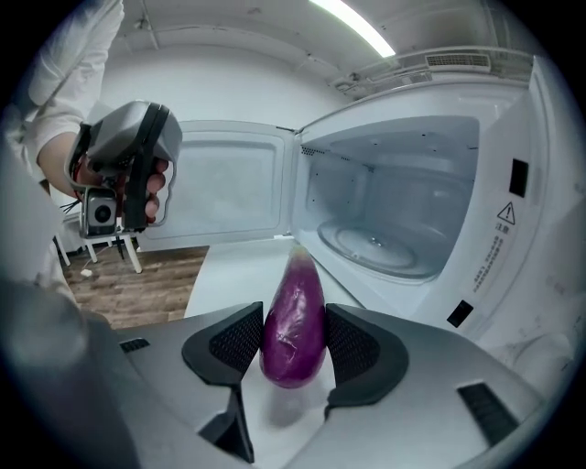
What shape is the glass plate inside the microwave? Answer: Round
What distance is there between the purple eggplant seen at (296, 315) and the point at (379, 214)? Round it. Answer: Roughly 42 cm.
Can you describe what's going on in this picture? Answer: A gripper holds a purple eggplant in front of an open white microwave, while a person on the left holds another handheld gripper device.
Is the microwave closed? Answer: No, it's open.
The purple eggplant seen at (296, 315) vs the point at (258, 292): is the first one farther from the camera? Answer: No.
